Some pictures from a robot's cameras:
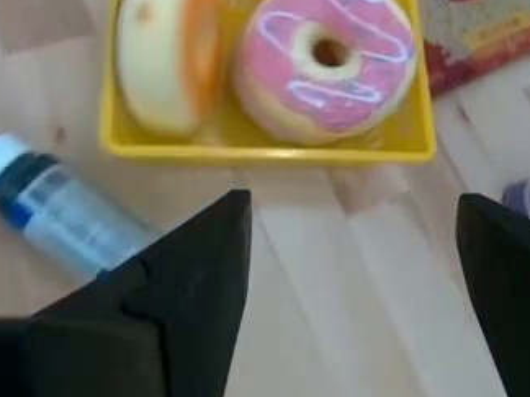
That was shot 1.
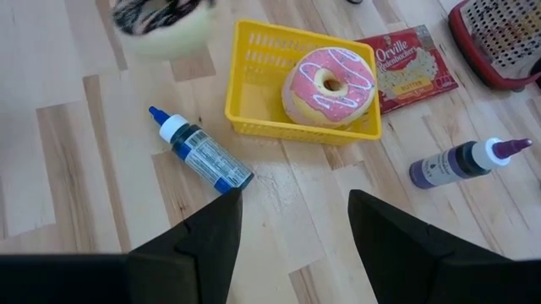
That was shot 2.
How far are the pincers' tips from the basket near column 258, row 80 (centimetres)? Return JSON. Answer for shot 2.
{"answer_cm": 23.9}
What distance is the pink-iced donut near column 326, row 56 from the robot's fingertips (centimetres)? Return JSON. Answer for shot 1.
{"answer_cm": 16.1}
